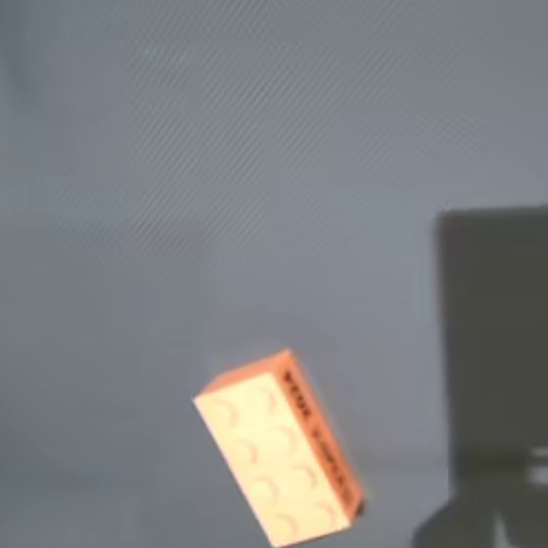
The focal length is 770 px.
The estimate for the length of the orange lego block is 0.04 m.
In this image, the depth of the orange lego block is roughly 0.15 m.
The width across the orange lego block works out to 0.02 m.
